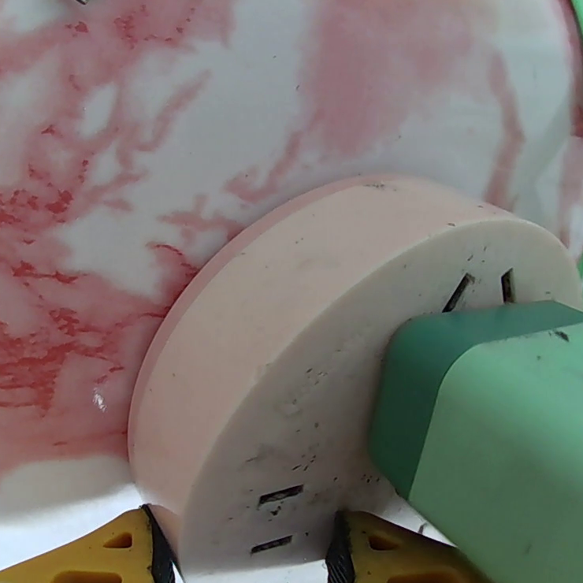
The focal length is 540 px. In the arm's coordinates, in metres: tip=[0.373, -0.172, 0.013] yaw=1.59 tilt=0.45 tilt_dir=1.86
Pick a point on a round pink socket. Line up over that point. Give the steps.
Round pink socket: at (266, 371)
Going straight down, the gripper lands at: (223, 519)
Offset right in the image ~ 0.002 m
Offset up in the image ~ 0.039 m
Image right, in the arm's axes = (cos(yaw), sin(yaw)) = (cos(1.59), sin(1.59)) = (-0.019, 1.000)
Image up, in the arm's axes = (-sin(yaw), cos(yaw)) = (-1.000, -0.019)
Move = offset right * image right + offset up * image up = 0.002 * (-0.019, 1.000) + 0.039 * (-1.000, -0.019) = (-0.039, 0.001) m
Target = tip + move = (0.373, -0.172) + (-0.039, 0.001) = (0.334, -0.171) m
Length of the move = sqrt((-0.039)**2 + 0.001**2) = 0.039 m
Already lined up (within 0.02 m)? 0.039 >= 0.02, so no
